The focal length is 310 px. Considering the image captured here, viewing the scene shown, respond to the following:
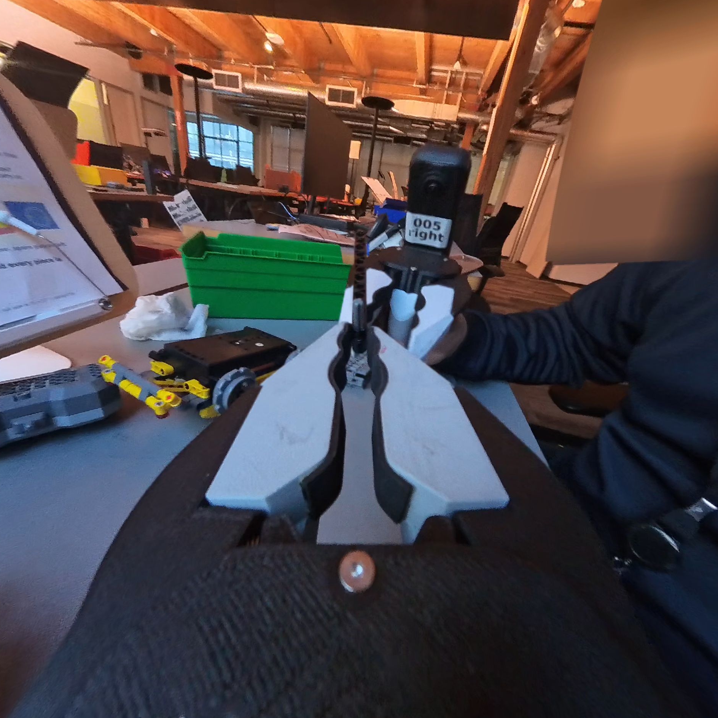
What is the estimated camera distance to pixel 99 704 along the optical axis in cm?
3.8

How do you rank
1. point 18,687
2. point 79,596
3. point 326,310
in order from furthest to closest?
1. point 326,310
2. point 79,596
3. point 18,687

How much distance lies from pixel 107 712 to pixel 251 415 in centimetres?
5.5

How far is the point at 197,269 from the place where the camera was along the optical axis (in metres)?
0.433

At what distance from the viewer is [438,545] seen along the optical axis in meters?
0.054

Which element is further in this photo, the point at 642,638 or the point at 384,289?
the point at 384,289

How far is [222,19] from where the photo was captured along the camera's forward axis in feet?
15.430

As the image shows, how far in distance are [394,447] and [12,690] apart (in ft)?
0.631

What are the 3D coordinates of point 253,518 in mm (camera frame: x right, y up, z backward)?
(-21, -32, -61)

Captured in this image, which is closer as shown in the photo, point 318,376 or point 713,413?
point 318,376

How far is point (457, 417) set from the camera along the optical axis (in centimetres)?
8.5

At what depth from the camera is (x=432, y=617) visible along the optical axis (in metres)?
0.045

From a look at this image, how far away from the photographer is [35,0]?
4131 millimetres

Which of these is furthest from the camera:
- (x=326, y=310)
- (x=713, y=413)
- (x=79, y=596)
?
(x=326, y=310)

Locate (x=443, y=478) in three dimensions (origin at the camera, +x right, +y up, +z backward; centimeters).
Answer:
(1.9, -2.7, -6.9)

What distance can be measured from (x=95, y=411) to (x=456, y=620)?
28.7 centimetres

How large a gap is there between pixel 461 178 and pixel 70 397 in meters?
0.329

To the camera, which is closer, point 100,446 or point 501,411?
point 100,446

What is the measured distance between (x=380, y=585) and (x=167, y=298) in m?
0.461

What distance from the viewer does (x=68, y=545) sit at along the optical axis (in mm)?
173

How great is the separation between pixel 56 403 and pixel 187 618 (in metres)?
0.260

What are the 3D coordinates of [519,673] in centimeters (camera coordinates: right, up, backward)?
(2.1, -4.1, -4.0)

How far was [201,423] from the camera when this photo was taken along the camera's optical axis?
0.897ft
